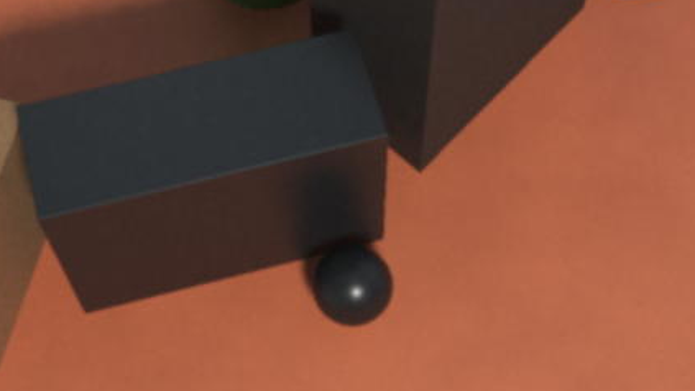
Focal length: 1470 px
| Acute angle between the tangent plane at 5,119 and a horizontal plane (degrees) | 0 |
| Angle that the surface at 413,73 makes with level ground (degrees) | 90 |
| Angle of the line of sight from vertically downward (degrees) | 24 |
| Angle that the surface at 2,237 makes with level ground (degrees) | 90 |
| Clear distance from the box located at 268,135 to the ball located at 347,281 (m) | 0.007 |
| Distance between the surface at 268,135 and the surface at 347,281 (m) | 0.095 |
